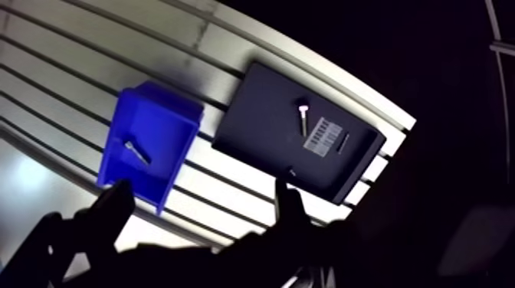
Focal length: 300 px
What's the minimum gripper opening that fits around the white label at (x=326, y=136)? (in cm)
I'd estimate 3.8 centimetres.
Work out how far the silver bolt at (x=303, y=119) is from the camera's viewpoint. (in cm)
It's about 38.1 centimetres away.
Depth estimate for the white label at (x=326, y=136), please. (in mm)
Its depth is about 402 millimetres.
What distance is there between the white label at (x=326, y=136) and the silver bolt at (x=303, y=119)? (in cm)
roughly 4.7 centimetres
